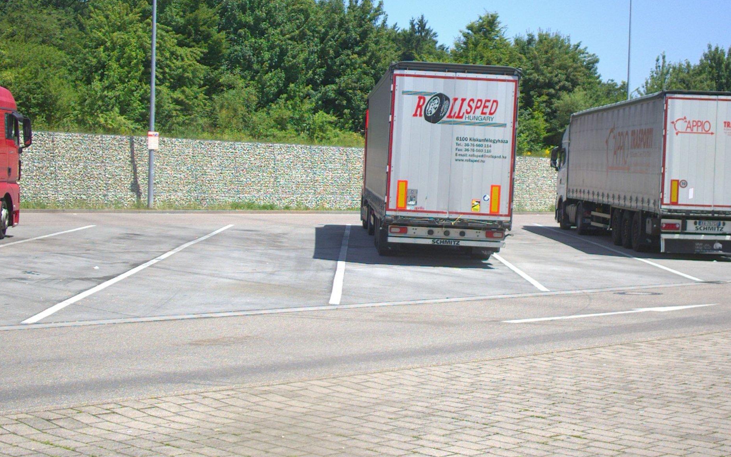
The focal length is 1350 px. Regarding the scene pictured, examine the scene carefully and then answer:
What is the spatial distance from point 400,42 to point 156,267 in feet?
135

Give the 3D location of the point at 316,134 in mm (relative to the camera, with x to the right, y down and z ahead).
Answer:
(-2106, -4000, 57348)

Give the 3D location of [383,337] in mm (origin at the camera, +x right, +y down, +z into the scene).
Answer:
(195, 1168, 14462)

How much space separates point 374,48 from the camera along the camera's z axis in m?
60.8

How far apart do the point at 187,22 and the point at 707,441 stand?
48.6 m

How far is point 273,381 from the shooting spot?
35.2 feet

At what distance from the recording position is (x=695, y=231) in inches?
1266

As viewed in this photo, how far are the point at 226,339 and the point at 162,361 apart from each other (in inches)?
82.3

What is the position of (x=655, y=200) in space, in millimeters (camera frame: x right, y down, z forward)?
(7262, -689, 33758)

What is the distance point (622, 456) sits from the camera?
754 cm

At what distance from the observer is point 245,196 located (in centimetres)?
5136

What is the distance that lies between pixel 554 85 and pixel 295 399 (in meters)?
63.0

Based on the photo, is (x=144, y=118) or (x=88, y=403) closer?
(x=88, y=403)

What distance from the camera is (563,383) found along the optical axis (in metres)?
10.2

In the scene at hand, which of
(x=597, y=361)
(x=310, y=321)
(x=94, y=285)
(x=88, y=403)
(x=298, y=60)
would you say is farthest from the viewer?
(x=298, y=60)

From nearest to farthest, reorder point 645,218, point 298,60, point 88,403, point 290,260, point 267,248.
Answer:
point 88,403 < point 290,260 < point 267,248 < point 645,218 < point 298,60

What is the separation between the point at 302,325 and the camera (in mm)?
15817

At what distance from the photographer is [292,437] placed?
306 inches

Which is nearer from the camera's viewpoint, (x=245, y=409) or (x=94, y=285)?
(x=245, y=409)

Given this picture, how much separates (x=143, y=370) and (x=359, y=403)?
113 inches

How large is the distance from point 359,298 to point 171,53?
34.1 m

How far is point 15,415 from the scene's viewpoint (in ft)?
29.6
